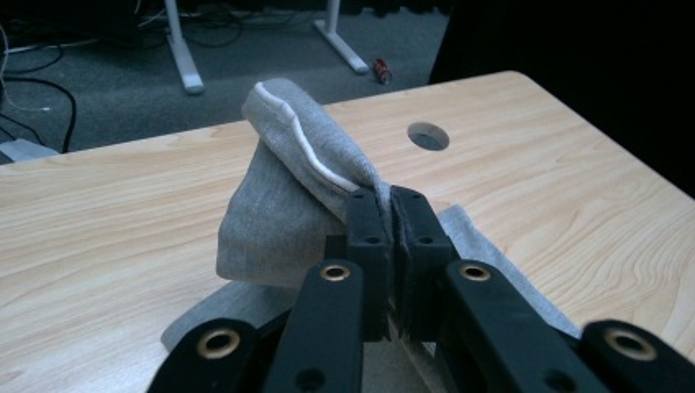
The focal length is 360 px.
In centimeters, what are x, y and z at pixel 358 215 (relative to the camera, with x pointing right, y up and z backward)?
(0.3, -0.5, -9.2)

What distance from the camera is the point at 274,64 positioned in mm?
1597

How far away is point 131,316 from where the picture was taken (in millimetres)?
230

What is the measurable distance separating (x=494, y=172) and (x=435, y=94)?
14.3 cm

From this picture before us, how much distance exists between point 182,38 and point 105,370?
1.625m

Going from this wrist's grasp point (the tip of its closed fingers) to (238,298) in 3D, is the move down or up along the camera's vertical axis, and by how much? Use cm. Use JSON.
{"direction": "down", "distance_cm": 6.3}

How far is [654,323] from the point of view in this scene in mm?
294

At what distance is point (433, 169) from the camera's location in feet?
1.219

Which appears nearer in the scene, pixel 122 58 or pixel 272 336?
pixel 272 336

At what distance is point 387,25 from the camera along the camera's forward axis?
208.7 centimetres

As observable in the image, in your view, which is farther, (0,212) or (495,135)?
(495,135)

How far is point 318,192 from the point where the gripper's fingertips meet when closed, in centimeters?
2.6

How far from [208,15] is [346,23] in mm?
731

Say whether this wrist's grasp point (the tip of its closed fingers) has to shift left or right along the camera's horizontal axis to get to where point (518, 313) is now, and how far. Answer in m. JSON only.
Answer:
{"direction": "right", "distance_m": 0.019}

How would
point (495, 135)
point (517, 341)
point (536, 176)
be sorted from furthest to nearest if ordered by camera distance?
point (495, 135) > point (536, 176) > point (517, 341)

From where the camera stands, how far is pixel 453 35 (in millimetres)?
1302

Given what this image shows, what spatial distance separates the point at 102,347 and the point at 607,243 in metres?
0.426

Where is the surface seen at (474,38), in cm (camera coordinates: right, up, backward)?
(44.3, 55.5, -123.8)

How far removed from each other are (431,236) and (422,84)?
1.750 metres

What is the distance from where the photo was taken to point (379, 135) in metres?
0.392

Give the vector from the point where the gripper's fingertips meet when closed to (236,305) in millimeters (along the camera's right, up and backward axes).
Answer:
(-85, -67, -128)

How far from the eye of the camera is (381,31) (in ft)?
6.580

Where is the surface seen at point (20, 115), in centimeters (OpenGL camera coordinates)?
(-106.5, 26.6, -115.0)

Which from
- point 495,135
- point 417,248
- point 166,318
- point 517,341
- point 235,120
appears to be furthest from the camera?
point 235,120

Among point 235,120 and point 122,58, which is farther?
point 122,58

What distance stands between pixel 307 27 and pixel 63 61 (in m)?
1.094

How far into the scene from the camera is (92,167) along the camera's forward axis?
30.0 centimetres
